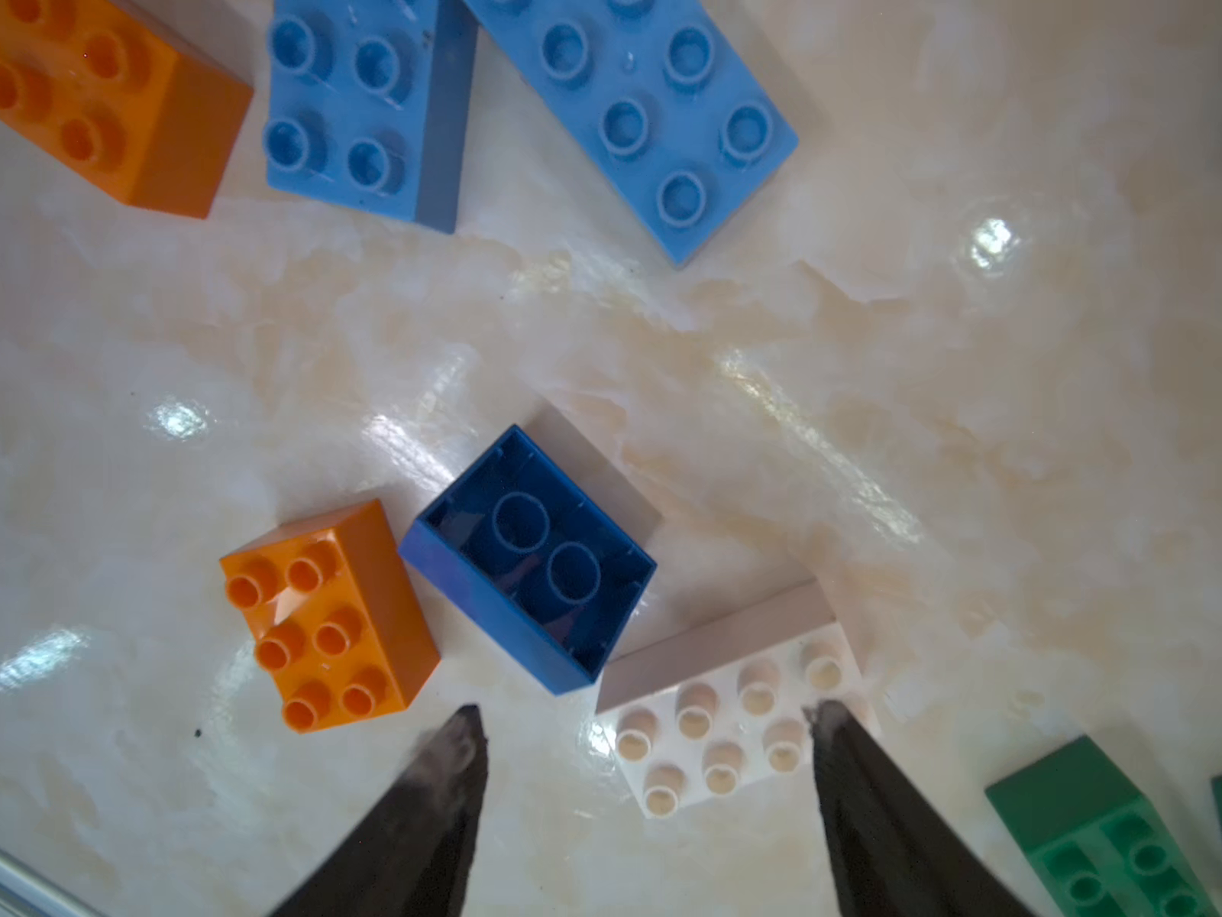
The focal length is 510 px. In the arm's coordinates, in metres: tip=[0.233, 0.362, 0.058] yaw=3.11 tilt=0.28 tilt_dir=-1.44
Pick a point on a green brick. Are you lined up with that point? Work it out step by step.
Green brick: at (1096, 842)
Where the gripper would land: (649, 614)
Offset right in the image: about 0.112 m
Offset up in the image: about -0.044 m
Image right, in the arm's axes = (cos(yaw), sin(yaw)) = (cos(3.11), sin(3.11)) = (-1.000, 0.032)
Image up, in the arm's axes = (-sin(yaw), cos(yaw)) = (-0.032, -1.000)
Move = offset right * image right + offset up * image up = 0.112 * (-1.000, 0.032) + (-0.044) * (-0.032, -1.000) = (-0.111, 0.048) m
Goal = tip + move = (0.233, 0.362) + (-0.111, 0.048) = (0.122, 0.410) m
Length of the move = sqrt((-0.111)^2 + 0.048^2) = 0.121 m
Lined up (within 0.02 m)? 0.121 >= 0.02, so no
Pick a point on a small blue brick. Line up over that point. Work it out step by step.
Small blue brick: at (511, 542)
Where the gripper would land: (649, 614)
Offset right in the image: about -0.030 m
Offset up in the image: about 0.027 m
Image right, in the arm's axes = (cos(yaw), sin(yaw)) = (cos(3.11), sin(3.11)) = (-1.000, 0.032)
Image up, in the arm's axes = (-sin(yaw), cos(yaw)) = (-0.032, -1.000)
Move = offset right * image right + offset up * image up = -0.030 * (-1.000, 0.032) + 0.027 * (-0.032, -1.000) = (0.029, -0.028) m
Goal = tip + move = (0.233, 0.362) + (0.029, -0.028) = (0.262, 0.334) m
Length of the move = sqrt(0.029^2 + (-0.028)^2) = 0.040 m
Lined up before moving (within 0.02 m)? 0.040 >= 0.02, so no
